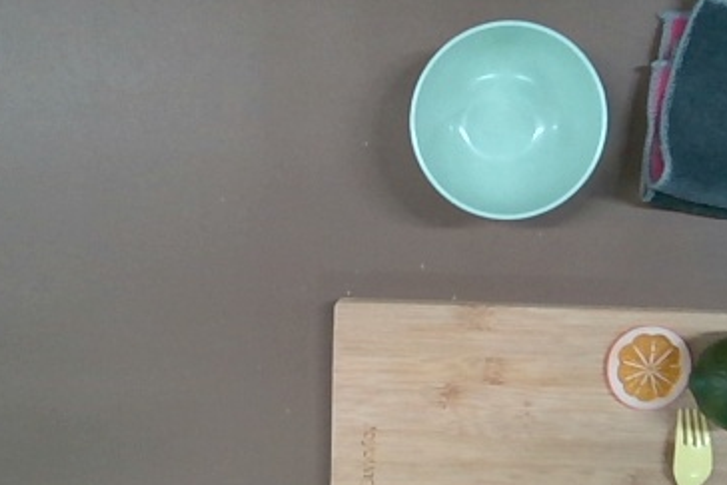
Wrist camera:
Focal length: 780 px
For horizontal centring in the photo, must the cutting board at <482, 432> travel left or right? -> left
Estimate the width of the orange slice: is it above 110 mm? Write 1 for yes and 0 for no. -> 0
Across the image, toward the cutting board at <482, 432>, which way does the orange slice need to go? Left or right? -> left
